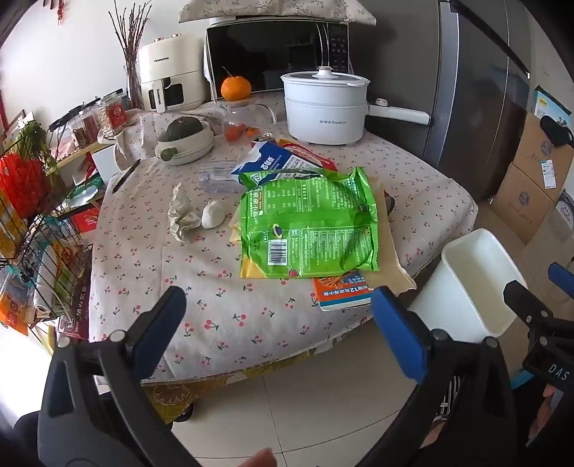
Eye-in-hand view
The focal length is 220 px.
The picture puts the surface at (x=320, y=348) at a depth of 29.0 cm.
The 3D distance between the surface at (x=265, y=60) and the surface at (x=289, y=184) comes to 51.0 cm.
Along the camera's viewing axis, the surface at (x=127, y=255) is 30.1 cm out.
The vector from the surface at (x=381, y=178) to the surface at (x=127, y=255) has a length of 50.7 cm.
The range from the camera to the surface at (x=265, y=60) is 52.9 cm.
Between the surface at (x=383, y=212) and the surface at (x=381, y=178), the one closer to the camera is the surface at (x=383, y=212).
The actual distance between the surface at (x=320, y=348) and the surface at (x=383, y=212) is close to 22.2 cm.
